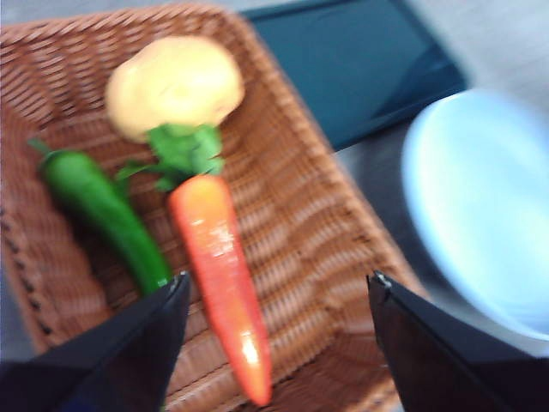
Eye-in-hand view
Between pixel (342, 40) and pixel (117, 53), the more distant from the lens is pixel (342, 40).
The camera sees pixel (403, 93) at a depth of forty-one centimetres.
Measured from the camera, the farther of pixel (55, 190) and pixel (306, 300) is pixel (306, 300).
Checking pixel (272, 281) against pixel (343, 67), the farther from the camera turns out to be pixel (343, 67).
